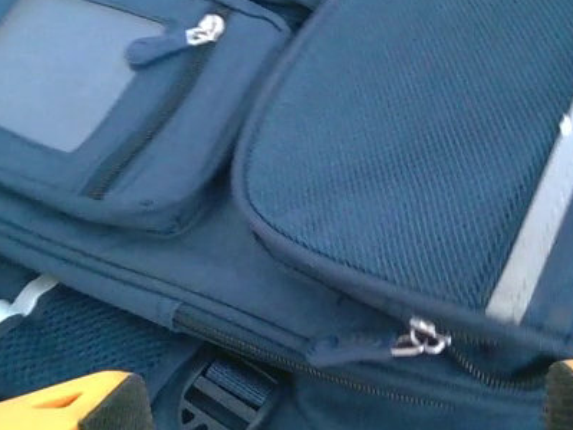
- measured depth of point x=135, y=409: 3.7in
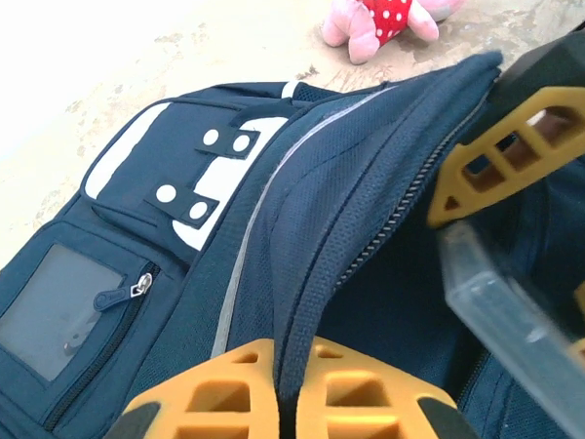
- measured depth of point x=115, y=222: 11.4in
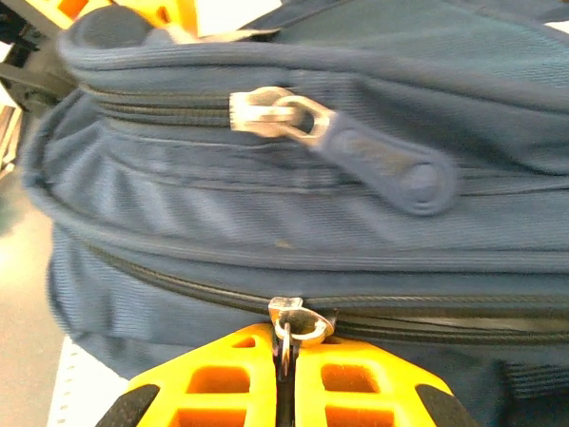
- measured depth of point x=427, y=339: 3.3in
